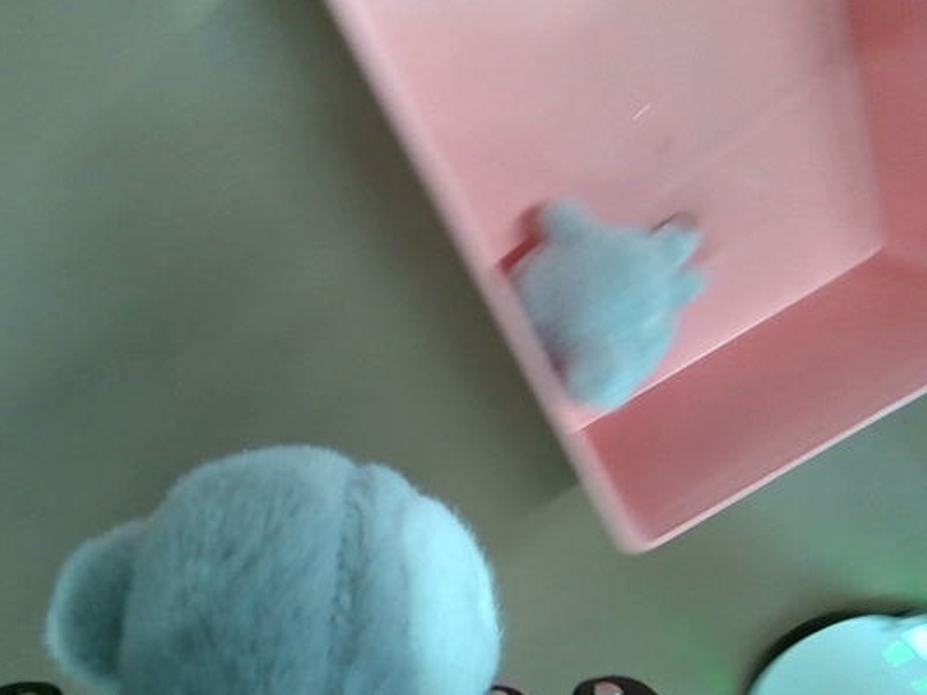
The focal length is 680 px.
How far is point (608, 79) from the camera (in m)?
0.33
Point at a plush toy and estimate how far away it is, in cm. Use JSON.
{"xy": [307, 629], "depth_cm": 10.5}
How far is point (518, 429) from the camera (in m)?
0.41
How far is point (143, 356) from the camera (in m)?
0.35
